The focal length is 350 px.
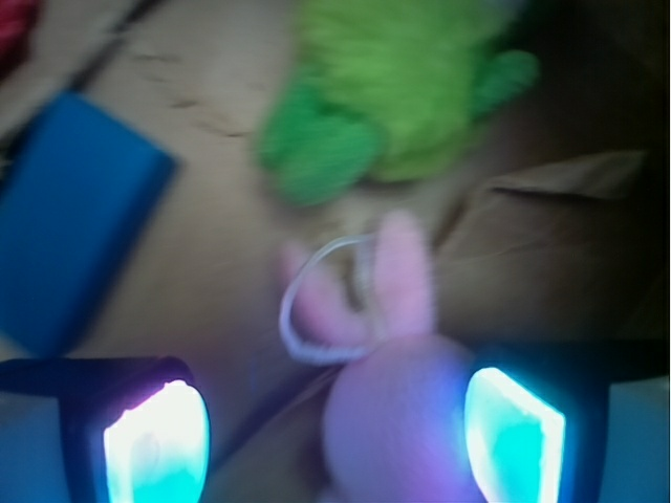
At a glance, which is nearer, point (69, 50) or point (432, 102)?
point (432, 102)

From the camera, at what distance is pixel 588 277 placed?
8.3 cm

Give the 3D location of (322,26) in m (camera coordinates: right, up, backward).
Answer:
(0.001, 0.043, -0.063)

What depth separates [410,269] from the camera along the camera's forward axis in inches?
3.39

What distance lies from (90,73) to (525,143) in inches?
4.71

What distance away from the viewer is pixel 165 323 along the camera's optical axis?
0.318 ft

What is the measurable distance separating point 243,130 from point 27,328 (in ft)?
0.253

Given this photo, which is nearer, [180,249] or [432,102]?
[432,102]

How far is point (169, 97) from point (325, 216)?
5.5 cm

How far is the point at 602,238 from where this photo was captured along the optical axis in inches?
3.20

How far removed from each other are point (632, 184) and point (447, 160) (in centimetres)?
5.3

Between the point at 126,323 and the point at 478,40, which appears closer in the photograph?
the point at 478,40

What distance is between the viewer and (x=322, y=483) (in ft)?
0.311

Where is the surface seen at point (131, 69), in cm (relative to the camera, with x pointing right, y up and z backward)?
(-5.3, 5.3, -9.3)

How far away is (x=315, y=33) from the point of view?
0.064 meters

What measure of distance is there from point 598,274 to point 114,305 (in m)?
0.130

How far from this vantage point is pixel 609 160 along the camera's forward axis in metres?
0.080

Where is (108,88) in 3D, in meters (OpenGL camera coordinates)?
(-0.060, 0.048, -0.094)

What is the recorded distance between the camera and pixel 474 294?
0.285 ft

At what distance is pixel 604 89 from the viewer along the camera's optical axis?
78 millimetres

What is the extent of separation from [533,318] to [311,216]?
0.062 meters
